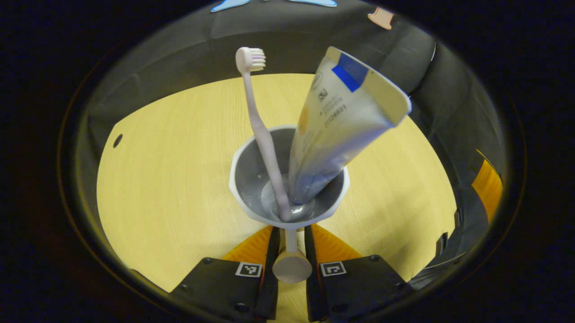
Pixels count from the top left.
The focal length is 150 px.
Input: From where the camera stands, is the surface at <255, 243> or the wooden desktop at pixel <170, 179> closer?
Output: The surface at <255, 243>
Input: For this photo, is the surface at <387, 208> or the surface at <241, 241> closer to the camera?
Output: The surface at <241, 241>
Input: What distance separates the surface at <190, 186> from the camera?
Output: Approximately 0.185 m
